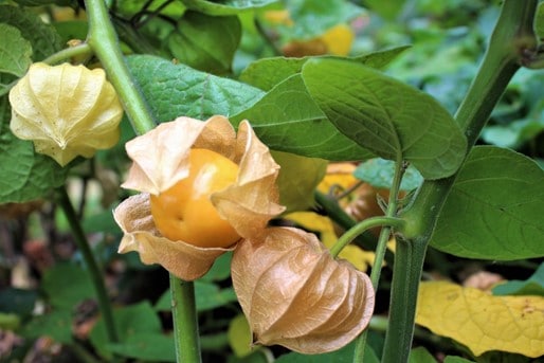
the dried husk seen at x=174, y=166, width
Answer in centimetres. 4.0cm.
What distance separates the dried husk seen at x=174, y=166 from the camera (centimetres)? 23.1cm.
